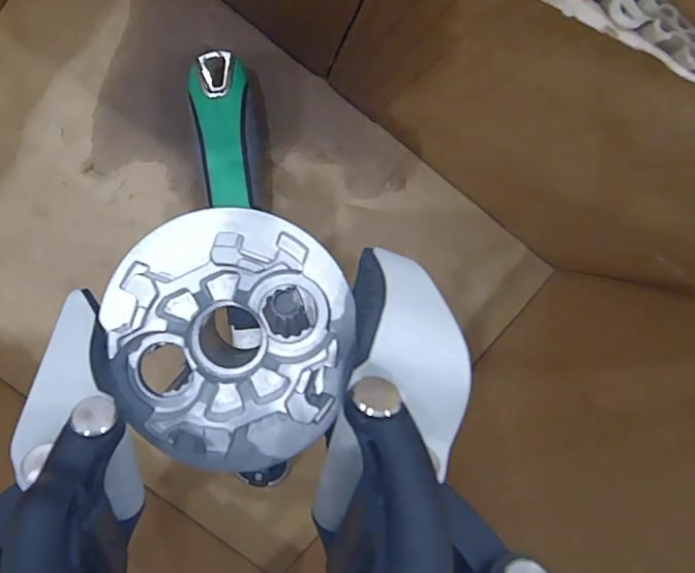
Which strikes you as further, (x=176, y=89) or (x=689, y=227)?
(x=176, y=89)

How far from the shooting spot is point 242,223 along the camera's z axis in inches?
4.30

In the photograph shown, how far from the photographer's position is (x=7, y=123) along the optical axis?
0.212 meters

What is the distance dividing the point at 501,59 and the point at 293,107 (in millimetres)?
124

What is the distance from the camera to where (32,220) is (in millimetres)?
221

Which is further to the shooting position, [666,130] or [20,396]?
[20,396]

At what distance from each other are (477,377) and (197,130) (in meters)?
0.174

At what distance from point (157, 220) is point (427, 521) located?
0.650 ft

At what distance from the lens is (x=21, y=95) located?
0.692 ft

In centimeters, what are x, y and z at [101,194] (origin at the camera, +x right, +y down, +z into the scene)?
(-12.0, -4.1, 22.4)

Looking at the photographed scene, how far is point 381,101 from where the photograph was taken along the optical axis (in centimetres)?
21.2

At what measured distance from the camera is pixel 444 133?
0.659 ft

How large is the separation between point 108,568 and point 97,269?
7.37 inches

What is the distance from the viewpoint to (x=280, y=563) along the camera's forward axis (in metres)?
0.264

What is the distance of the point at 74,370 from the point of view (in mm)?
89

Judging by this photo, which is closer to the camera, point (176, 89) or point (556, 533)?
point (556, 533)

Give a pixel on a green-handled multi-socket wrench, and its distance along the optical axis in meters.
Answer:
(228, 152), 0.208 meters

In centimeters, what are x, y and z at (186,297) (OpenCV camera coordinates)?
(-3.6, 0.4, 10.7)
